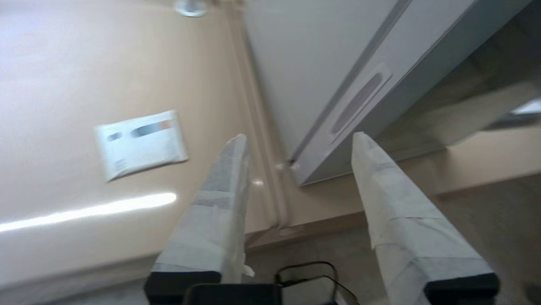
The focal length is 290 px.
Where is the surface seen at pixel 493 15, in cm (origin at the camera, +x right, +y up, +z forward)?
(16.1, 9.9, 20.9)

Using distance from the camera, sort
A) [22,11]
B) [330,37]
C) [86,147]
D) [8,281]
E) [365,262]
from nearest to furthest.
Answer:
[330,37], [8,281], [86,147], [22,11], [365,262]

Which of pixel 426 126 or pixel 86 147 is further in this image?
pixel 86 147

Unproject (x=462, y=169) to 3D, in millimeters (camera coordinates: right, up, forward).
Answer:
(428, -37, 638)

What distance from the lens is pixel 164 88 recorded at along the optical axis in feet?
1.894

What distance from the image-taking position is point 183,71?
60.4cm

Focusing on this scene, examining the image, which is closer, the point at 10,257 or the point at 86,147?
the point at 10,257

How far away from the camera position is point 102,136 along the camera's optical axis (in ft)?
1.679

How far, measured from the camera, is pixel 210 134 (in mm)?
552

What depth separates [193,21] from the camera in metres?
0.667

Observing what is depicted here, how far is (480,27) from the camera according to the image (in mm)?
218

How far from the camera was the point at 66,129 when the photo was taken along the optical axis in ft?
1.661

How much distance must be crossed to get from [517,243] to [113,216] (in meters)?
1.859

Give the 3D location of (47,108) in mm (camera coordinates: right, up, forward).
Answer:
(-392, 76, 516)

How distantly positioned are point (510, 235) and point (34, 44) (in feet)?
6.633

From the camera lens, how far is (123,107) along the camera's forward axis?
544 mm

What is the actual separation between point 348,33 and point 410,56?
9.0cm

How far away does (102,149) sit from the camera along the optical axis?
502 millimetres

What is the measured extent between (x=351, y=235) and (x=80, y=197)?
110.6 cm

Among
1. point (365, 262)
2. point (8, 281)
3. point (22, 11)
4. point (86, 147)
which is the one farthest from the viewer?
point (365, 262)

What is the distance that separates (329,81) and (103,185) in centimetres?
39.1

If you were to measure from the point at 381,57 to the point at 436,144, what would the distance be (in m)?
0.382

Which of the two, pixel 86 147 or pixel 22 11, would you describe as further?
pixel 22 11
